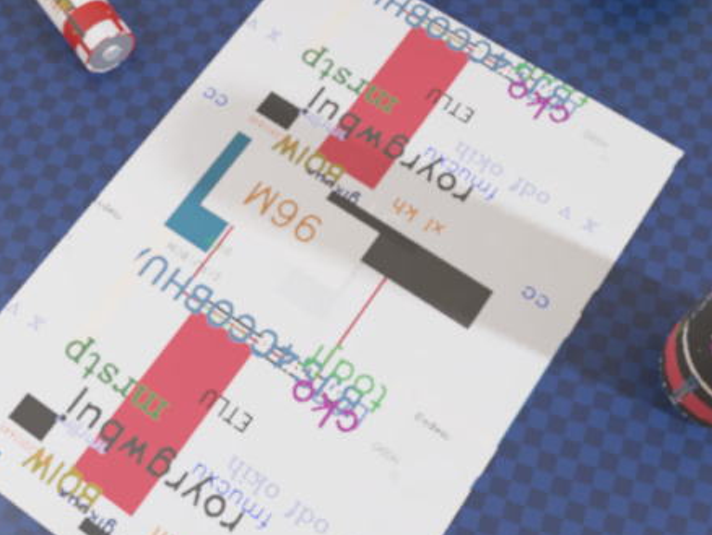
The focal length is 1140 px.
(1) Checking: how far is pixel <563, 234> from the battery at <83, 15>? A rough figure will do. Reply in plain English.
Solution: The direct distance between pixel <563, 234> and the battery at <83, 15> works out to 24 cm.
(2) the depth at pixel <439, 49>? A rough figure will do. Reply in plain English.
Solution: Looking through the camera, pixel <439, 49> is about 55 cm away.
(3) Guess how far the battery at <83, 15> is from the lens. A rough figure will do. Reply in plain English.
Solution: The battery at <83, 15> is at a depth of 52 cm.
(4) distance camera pixel <238, 39>
A rough figure will do. Reply in plain English.
Solution: The camera sees pixel <238, 39> at a depth of 55 cm.
(5) How far does the camera sit from pixel <444, 387>? A rough figure will do. Reply in plain English.
Solution: The camera depth at pixel <444, 387> is 49 cm.
(6) Give me the range from the camera to pixel <269, 51>. A rough figure will do. Reply in plain English.
Solution: Relative to the camera, pixel <269, 51> sits at a depth of 55 cm.
(7) Give the 3D distance separating pixel <356, 348> and pixel <519, 295>. A rough figure will do. Reply in plain English.
Solution: The straight-line distance between pixel <356, 348> and pixel <519, 295> is 8 cm.
